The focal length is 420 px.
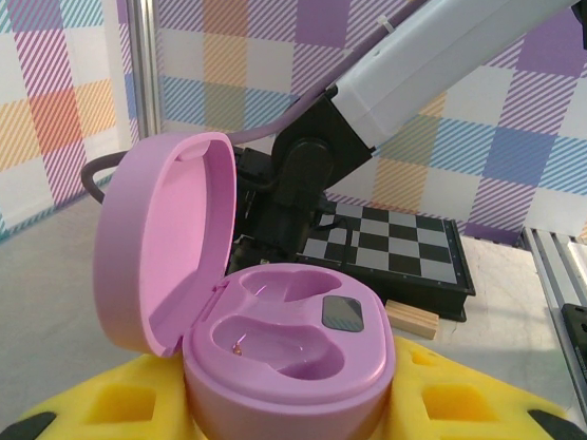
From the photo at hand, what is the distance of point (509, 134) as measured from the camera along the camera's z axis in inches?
26.08

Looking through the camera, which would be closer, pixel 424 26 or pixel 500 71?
pixel 424 26

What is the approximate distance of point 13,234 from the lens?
60.6 cm

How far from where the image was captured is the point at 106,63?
716 millimetres

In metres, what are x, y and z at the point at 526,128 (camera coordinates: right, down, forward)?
(0.367, -0.145, 0.651)

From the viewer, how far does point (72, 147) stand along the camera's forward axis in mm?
683

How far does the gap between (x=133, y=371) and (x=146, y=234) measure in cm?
3.0

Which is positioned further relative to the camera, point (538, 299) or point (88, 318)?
point (538, 299)

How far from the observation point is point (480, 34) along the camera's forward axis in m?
0.263

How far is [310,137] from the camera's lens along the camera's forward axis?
0.293m

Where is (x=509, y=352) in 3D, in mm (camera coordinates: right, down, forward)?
(236, 145, 456)

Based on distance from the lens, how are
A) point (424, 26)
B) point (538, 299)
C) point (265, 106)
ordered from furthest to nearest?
1. point (265, 106)
2. point (538, 299)
3. point (424, 26)

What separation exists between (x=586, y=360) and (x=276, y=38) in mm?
634

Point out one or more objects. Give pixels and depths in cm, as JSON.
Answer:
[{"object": "pink charging case", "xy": [287, 363], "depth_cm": 7.5}]

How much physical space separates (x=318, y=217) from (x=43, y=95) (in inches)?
19.80

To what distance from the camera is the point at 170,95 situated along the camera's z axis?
822 mm

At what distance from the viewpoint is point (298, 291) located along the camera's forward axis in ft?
0.352

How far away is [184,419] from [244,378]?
0.013m
